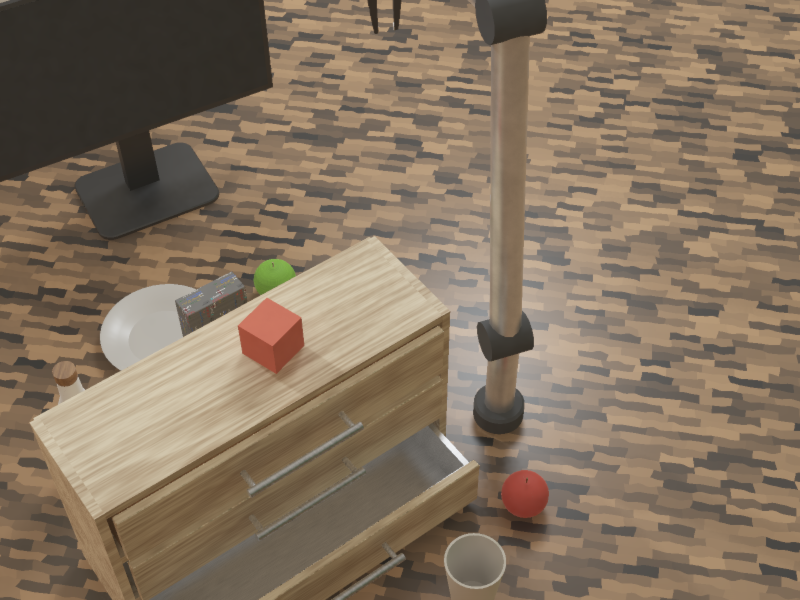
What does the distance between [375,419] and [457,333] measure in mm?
388

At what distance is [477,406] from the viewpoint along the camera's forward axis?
6.022 feet

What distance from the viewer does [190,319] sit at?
5.785 ft

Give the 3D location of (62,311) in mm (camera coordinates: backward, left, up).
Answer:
(-2006, 545, -19)

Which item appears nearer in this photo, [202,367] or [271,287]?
[202,367]

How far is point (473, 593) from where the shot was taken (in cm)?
158.0

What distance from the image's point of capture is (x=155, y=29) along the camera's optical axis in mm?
1953

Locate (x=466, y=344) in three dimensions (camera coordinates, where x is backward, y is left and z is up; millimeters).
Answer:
(-1956, -105, -70)

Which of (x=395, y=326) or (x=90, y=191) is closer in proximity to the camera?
(x=395, y=326)

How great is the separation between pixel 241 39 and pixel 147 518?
3.022 ft

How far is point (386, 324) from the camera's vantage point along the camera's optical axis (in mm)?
1568

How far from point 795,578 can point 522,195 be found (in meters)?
0.66

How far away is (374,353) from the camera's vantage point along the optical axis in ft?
5.05

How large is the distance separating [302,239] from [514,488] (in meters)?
0.62

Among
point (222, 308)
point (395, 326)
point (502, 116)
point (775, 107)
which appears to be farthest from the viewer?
point (775, 107)

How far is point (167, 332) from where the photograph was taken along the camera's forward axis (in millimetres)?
1971

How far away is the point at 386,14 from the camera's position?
2508mm
